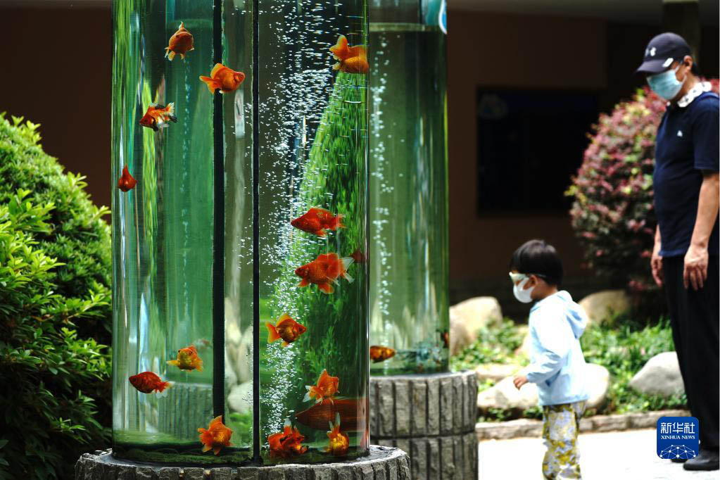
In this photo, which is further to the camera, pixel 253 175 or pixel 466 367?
pixel 466 367

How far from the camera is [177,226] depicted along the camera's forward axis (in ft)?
22.3

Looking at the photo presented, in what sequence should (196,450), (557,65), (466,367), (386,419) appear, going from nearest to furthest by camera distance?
1. (196,450)
2. (386,419)
3. (466,367)
4. (557,65)

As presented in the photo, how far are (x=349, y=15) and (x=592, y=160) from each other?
14447mm

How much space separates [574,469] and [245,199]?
2987 millimetres

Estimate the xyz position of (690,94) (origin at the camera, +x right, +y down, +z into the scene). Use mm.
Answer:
(1641, -723, 10982)

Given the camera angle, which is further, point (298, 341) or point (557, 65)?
point (557, 65)

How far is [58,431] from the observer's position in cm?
878

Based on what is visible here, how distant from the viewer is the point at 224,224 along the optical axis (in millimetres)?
6797

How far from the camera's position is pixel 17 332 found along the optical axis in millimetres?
8430

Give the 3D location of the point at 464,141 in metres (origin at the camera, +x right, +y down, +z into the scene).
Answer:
(1.33, -1.25, 28.10)

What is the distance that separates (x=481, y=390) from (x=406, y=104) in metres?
6.05

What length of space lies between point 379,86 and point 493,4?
57.1 feet

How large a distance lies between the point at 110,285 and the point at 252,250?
3.04 meters

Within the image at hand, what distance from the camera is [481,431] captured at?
14287mm

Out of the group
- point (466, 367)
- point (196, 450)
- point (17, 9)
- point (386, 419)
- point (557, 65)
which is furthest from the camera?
point (557, 65)

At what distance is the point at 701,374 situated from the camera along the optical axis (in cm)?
1084

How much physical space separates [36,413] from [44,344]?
1.21ft

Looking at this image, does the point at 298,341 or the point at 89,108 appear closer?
the point at 298,341

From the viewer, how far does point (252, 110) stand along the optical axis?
6.83m

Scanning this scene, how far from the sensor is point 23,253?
8.63 m

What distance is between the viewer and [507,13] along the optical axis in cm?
2863

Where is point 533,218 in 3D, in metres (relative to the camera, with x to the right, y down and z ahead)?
(2.29, -0.28, 29.28)
